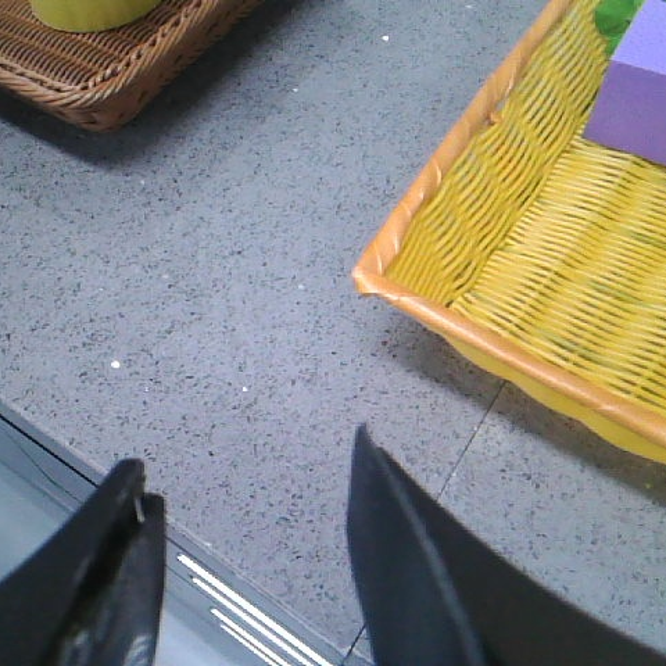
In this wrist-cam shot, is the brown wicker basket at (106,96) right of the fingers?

Nope

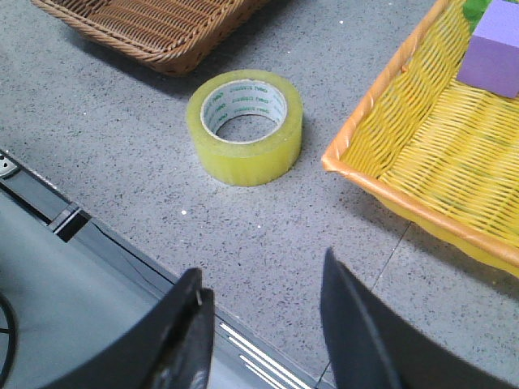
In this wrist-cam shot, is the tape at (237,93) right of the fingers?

Nope

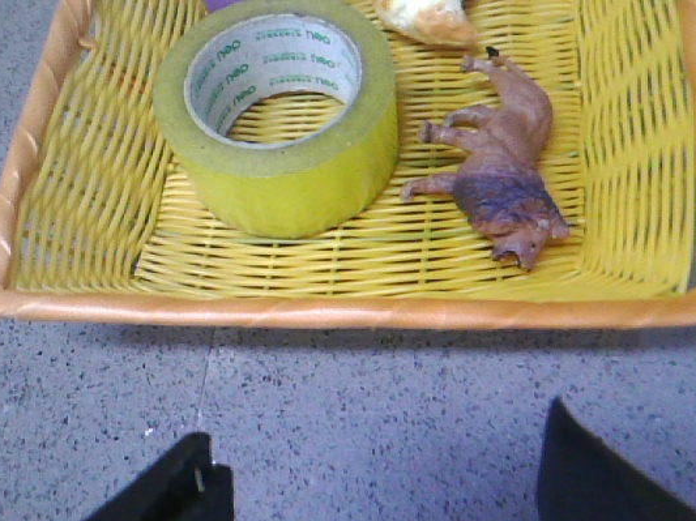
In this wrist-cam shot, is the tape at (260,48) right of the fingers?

Nope

